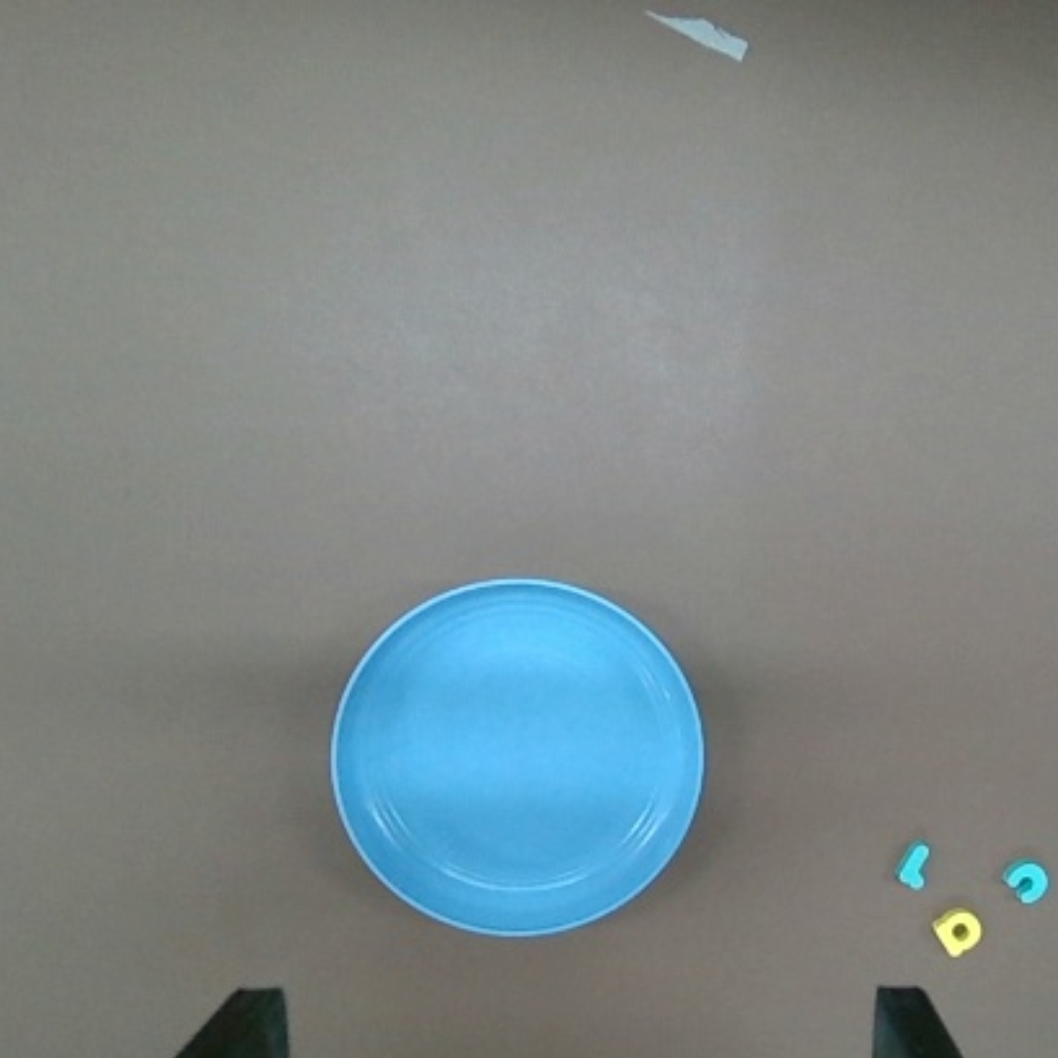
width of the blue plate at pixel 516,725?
about 19.8 cm
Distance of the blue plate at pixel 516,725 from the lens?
about 55.7 cm
